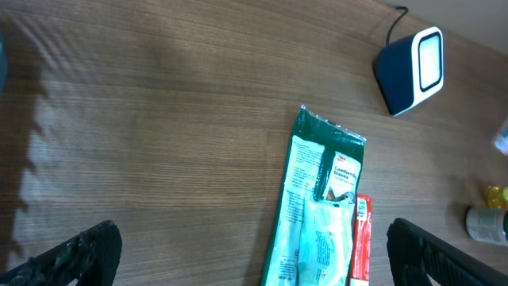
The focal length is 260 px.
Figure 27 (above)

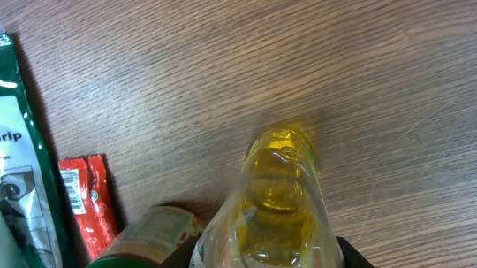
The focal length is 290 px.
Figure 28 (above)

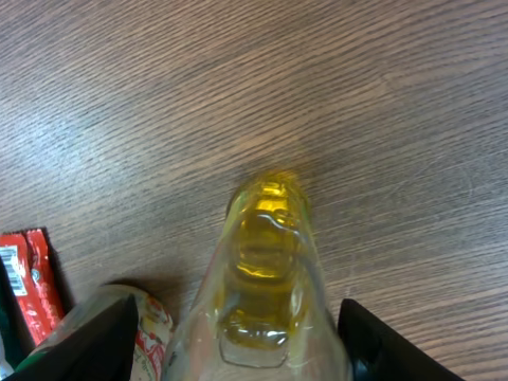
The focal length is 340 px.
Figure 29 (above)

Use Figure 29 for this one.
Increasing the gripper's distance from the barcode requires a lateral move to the right.
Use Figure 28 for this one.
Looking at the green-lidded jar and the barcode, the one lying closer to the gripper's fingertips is the green-lidded jar.
